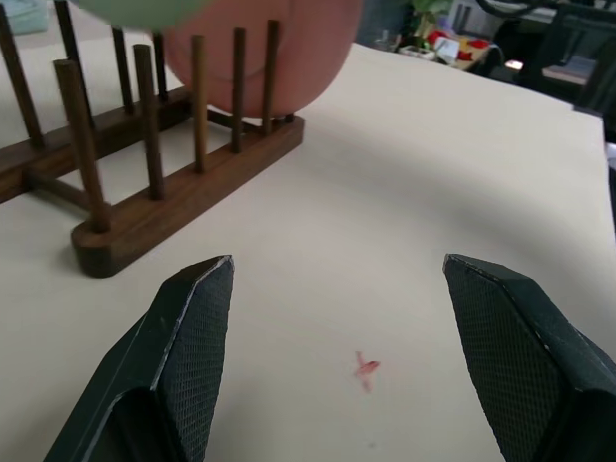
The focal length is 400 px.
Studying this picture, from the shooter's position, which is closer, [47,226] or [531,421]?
[531,421]

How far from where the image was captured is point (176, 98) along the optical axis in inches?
12.62

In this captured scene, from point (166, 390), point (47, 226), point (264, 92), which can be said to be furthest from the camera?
point (264, 92)

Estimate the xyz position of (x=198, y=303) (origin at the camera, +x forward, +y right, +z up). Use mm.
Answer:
(78, -22, -14)

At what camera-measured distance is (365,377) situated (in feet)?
0.530

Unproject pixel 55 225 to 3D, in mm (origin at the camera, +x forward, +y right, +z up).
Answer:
(208, -136, 3)

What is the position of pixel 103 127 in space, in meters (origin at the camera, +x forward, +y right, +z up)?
(0.266, -0.140, 0.071)

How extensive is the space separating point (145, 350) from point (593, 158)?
0.479 meters

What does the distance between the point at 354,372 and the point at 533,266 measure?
0.481 ft

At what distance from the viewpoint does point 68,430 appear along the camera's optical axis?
0.181 feet

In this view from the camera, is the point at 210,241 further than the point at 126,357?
Yes

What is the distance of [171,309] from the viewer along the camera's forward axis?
0.071 m

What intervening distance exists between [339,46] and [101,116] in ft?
0.570

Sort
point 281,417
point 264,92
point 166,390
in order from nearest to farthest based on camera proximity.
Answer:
point 166,390, point 281,417, point 264,92

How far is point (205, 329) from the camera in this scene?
8.0 cm

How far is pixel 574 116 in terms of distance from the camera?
52.0 centimetres

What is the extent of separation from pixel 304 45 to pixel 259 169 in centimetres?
8.8

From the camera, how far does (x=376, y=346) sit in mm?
175

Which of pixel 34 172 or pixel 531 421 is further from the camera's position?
pixel 34 172

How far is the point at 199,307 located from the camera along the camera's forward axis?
0.078m

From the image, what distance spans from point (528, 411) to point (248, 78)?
266 mm

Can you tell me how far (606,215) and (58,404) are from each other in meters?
0.375

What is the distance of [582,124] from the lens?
1.630ft
